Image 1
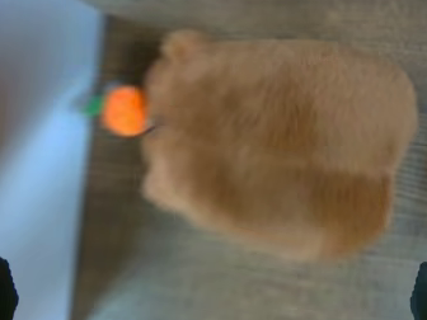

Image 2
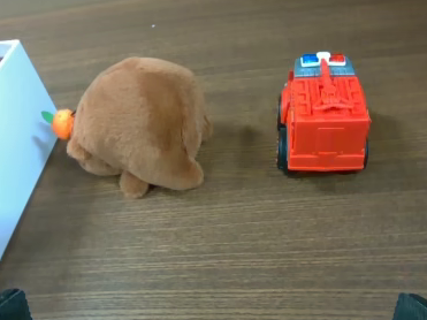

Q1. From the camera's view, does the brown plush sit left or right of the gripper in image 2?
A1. left

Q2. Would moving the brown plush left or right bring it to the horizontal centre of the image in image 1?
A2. left

